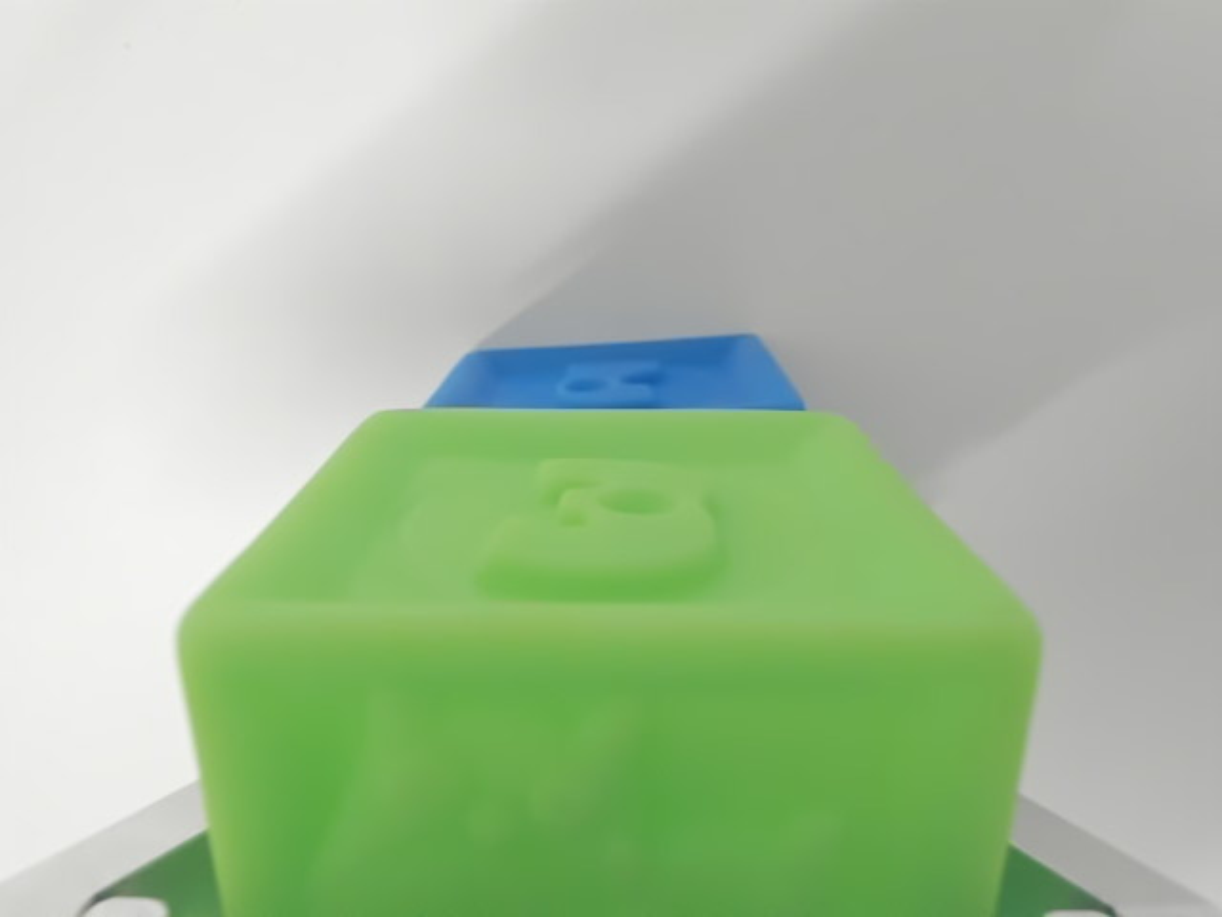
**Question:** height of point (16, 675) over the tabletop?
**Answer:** 0.0 inches

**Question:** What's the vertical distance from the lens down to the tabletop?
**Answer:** 6.8 inches

